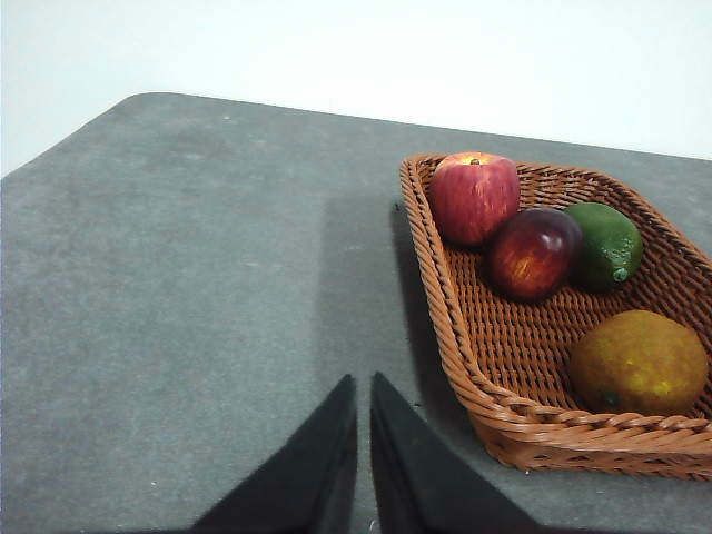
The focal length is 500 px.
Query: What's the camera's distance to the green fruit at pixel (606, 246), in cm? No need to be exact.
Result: 35cm
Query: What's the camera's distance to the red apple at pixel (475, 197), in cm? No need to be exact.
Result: 37cm
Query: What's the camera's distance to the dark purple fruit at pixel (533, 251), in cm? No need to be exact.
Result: 33cm
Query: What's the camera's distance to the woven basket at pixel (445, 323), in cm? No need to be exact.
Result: 24cm
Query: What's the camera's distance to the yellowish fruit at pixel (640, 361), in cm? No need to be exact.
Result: 25cm
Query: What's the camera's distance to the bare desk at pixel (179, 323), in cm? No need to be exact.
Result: 31cm
